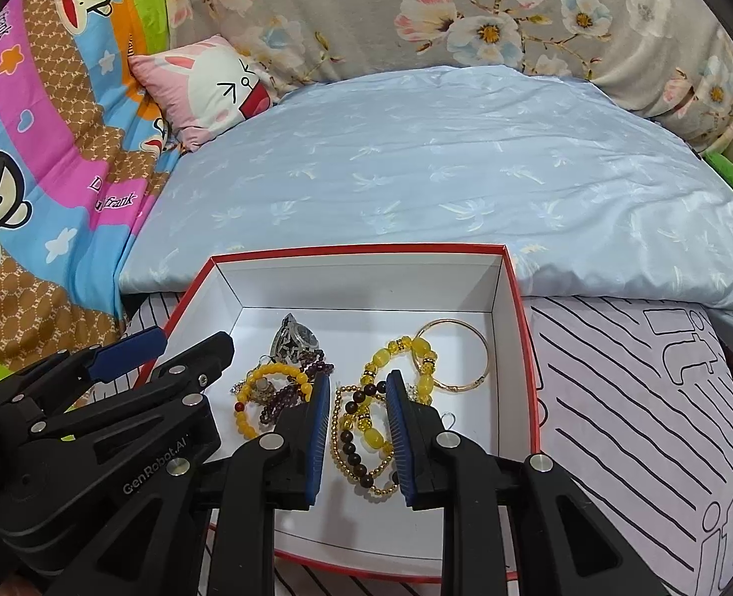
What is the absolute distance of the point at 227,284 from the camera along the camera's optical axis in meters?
0.256

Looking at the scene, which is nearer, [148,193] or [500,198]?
[500,198]

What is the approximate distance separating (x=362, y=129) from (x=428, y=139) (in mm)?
127

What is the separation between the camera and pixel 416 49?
0.674 m

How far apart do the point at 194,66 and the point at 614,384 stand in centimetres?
97.2

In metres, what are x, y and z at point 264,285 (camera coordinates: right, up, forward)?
(-0.085, 0.011, 0.249)

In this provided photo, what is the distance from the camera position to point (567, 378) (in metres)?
0.177

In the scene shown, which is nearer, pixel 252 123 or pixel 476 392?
pixel 476 392

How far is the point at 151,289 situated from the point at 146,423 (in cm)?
29.8

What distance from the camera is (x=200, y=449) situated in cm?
7.7

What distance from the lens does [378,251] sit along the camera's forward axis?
0.206 meters

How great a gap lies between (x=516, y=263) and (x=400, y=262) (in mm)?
90

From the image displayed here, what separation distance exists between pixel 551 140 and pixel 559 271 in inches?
11.96

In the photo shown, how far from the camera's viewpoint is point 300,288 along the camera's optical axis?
24.5 centimetres

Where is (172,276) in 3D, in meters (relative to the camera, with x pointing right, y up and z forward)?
(-0.205, 0.024, 0.281)

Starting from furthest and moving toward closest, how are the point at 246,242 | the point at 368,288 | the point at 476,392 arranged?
the point at 246,242
the point at 368,288
the point at 476,392

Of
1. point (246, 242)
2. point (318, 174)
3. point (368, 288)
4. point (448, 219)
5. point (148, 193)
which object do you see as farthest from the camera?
point (148, 193)

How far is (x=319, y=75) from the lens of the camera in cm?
77.1

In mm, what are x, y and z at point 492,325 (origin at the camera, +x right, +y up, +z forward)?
(95, -20, 220)

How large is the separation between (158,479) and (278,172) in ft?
1.326

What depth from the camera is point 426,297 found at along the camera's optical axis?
0.229 m

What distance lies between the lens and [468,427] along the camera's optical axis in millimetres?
173

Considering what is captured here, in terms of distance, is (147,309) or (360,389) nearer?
(360,389)
